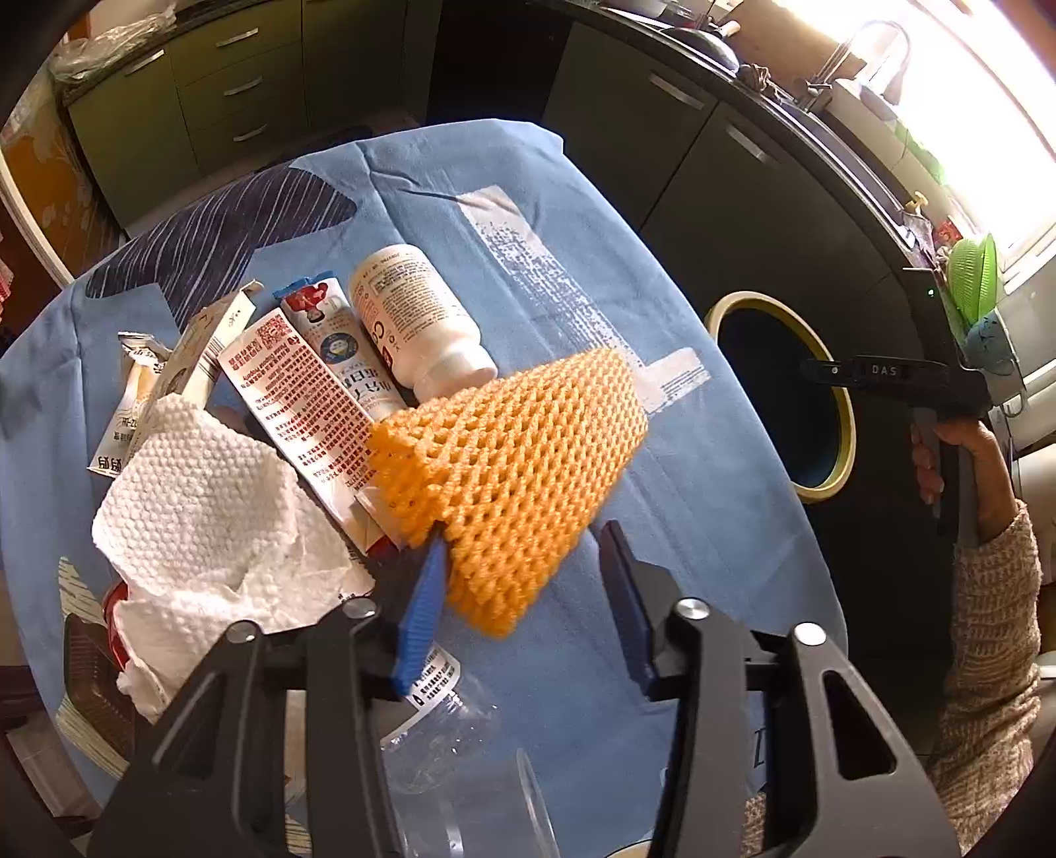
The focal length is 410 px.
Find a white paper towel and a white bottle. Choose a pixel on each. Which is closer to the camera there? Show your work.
White paper towel: pixel (214, 537), depth ≈ 10.9 cm
White bottle: pixel (427, 338), depth ≈ 17.1 cm
Compare the depths: 10.9 < 17.1
Closer to the camera: white paper towel
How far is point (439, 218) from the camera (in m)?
0.248
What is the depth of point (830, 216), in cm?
43.8
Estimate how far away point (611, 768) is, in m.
0.160
